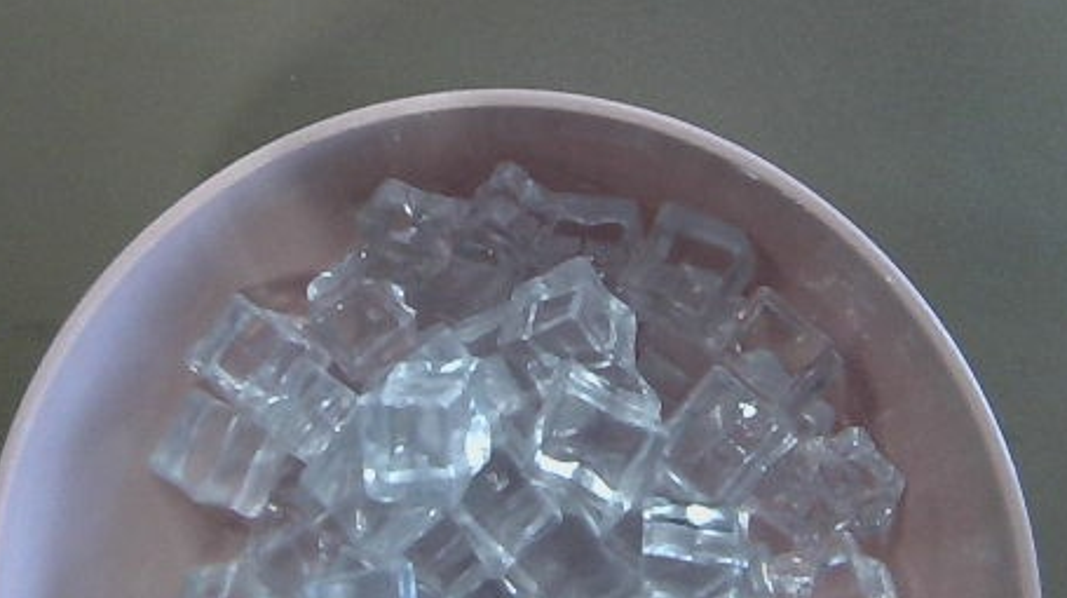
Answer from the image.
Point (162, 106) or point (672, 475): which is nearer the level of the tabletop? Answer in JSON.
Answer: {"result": "point (162, 106)"}
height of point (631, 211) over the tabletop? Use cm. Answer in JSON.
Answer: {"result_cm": 4.5}
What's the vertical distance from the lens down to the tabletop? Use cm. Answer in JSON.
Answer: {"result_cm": 30.8}
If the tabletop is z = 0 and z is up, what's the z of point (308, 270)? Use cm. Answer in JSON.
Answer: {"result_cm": 4.3}
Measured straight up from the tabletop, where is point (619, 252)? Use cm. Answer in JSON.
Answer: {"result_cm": 4.8}
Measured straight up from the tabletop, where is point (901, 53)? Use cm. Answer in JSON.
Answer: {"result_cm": 0.0}
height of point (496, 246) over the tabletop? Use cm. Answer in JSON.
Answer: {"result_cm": 4.9}
